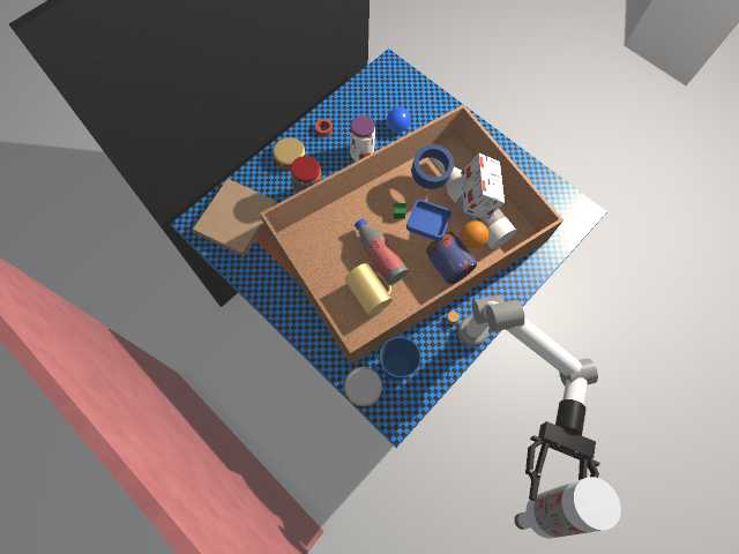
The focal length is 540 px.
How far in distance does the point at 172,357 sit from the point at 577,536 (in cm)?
165.5

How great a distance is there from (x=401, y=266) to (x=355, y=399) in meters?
0.33

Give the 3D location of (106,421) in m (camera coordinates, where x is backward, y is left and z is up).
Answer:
(-0.759, 0.371, -0.205)

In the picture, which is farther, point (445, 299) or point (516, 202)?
point (516, 202)

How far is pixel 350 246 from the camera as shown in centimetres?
137.0

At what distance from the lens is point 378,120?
59.85 inches

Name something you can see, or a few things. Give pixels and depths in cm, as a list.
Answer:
- tray (428,219): 130.7 cm
- can (288,151): 143.4 cm
- ball (398,119): 145.0 cm
- jar (450,257): 127.1 cm

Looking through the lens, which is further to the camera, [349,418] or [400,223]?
[349,418]

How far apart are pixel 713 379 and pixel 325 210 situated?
1758 millimetres

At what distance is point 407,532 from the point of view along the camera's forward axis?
6.283 feet

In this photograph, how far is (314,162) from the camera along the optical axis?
129.9 cm

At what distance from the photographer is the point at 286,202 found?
1.28 metres

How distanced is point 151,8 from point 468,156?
84.1 centimetres

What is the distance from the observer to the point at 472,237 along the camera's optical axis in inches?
49.64

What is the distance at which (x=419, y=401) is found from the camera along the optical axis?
1.24m

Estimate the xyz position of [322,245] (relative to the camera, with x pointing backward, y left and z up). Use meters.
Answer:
(-1.370, 0.119, 0.081)

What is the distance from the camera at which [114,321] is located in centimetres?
217.5

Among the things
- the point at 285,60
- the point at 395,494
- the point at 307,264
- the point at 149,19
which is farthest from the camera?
the point at 395,494
